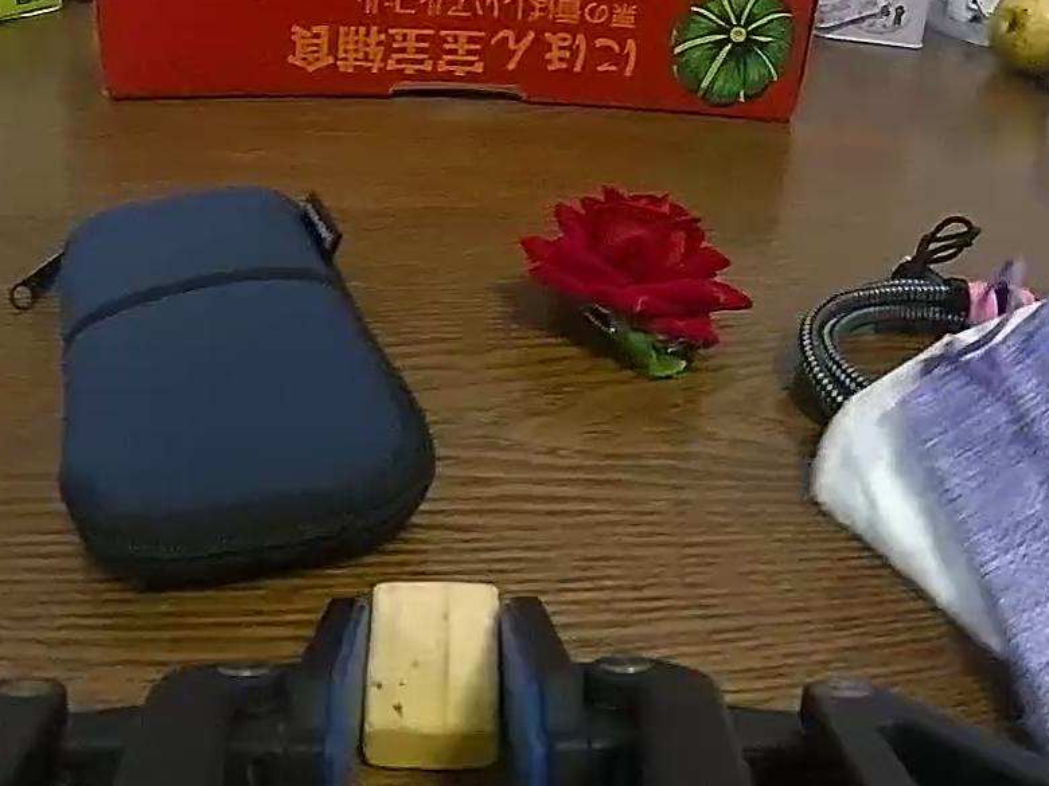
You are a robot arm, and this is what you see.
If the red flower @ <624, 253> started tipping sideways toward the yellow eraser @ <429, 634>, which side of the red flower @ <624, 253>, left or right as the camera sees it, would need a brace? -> left
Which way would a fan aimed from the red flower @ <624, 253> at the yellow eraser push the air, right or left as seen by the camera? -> left
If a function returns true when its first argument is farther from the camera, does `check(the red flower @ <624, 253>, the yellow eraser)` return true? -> yes
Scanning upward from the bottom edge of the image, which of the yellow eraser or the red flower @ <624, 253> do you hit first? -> the yellow eraser
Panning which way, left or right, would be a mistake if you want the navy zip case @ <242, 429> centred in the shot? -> right
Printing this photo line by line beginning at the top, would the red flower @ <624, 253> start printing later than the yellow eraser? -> no
